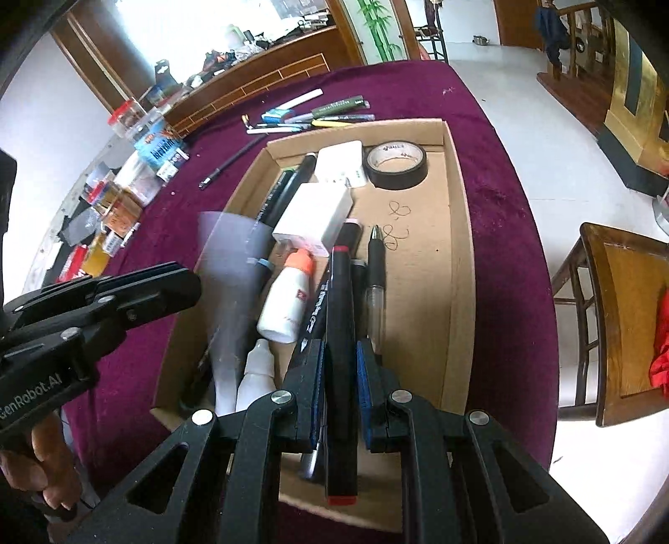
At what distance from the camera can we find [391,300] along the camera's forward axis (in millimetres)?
168

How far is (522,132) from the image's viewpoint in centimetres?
115.8

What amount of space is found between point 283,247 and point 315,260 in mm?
37

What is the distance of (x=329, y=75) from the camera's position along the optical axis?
414mm

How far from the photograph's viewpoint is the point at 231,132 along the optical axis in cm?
44.6

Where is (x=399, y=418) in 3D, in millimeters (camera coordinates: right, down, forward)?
(20, 43, 72)

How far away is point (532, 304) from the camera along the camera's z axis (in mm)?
133

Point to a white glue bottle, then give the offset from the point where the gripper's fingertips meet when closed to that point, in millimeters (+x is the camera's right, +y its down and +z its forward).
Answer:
(289, 297), offset (-32, -27, 37)

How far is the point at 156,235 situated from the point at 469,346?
45.2cm

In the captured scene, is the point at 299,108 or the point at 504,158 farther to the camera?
the point at 299,108

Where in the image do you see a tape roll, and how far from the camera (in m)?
(397, 163), 0.230 m

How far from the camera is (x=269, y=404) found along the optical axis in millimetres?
72

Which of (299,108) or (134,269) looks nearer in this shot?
(134,269)

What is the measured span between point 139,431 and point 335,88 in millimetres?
616

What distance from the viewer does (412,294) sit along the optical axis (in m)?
0.166

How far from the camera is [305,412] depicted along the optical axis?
2.93 inches

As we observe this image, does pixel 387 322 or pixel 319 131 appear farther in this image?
pixel 319 131

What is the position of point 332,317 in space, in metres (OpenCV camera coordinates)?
(-0.002, 0.017, 0.129)

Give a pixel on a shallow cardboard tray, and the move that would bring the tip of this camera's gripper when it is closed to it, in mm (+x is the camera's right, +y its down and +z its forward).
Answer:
(460, 234), offset (79, -67, 21)

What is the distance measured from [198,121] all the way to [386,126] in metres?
1.379
